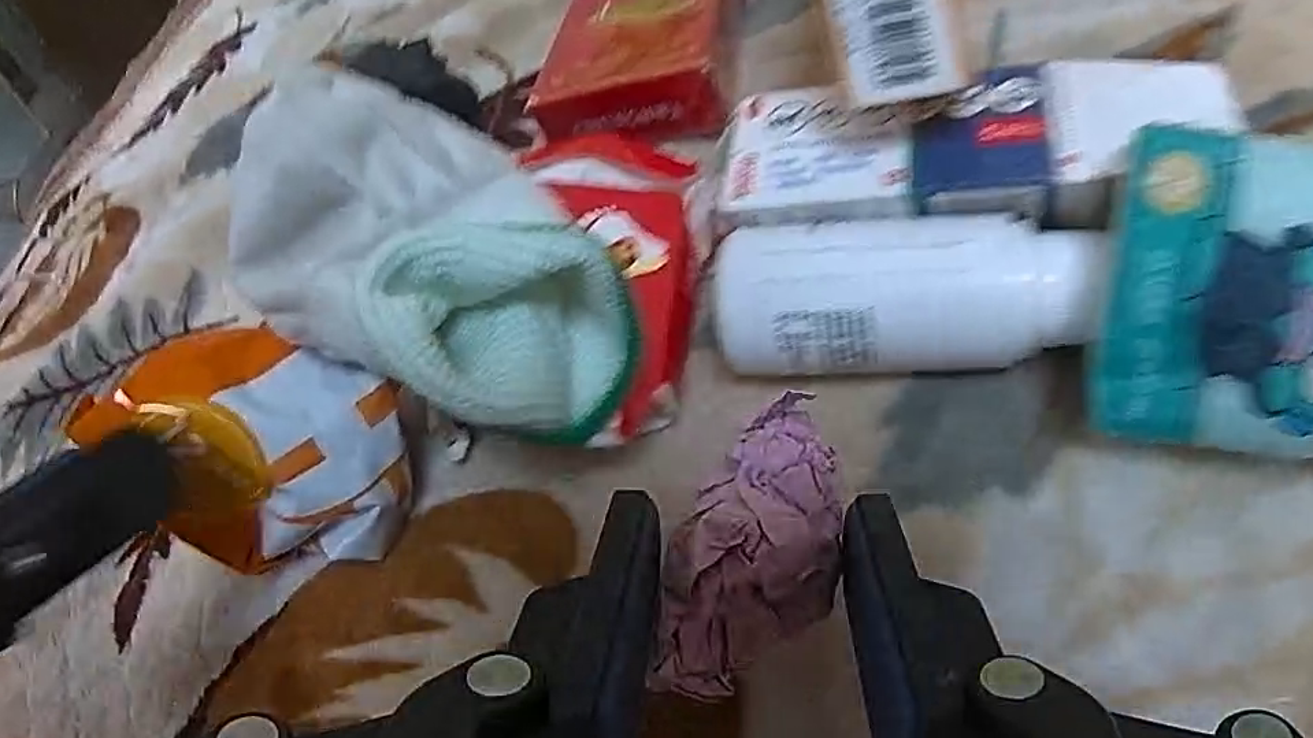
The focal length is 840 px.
Operator: Splitting the image with a vertical line between the white bottle at pixel (853, 296) and the red pack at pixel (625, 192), is the white bottle at pixel (853, 296) in the left or right part?
Robot: right
Operator: Counting pixel columns from the left edge, does the red pack sit in a lower-numbered column than the white bottle at pixel (853, 296)?
Robot: yes
